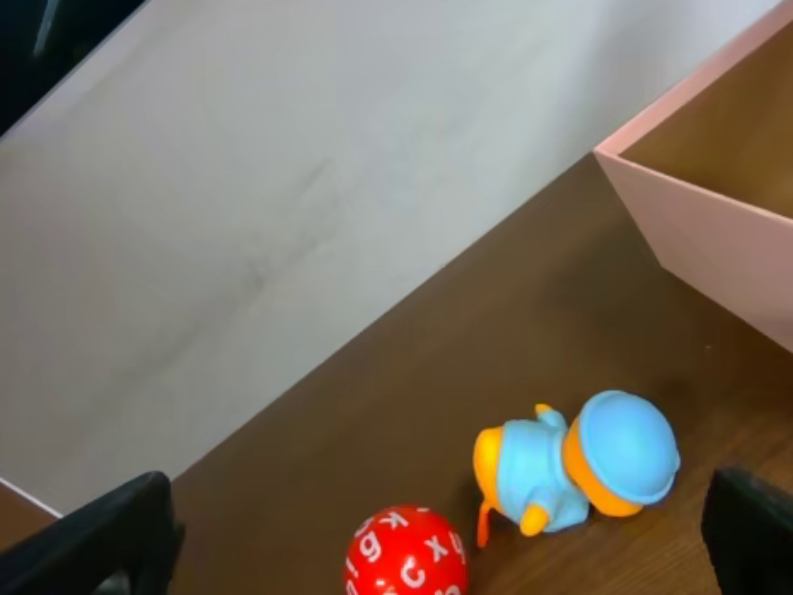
> Which appears later when sweeping across the photo from left to right, the blue-orange duck toy or the red ball?
the blue-orange duck toy
> If the gripper was sweeping leftward in the camera view to line up with the blue-orange duck toy and stopped now, which describes its error, stopped short or overshot?
overshot
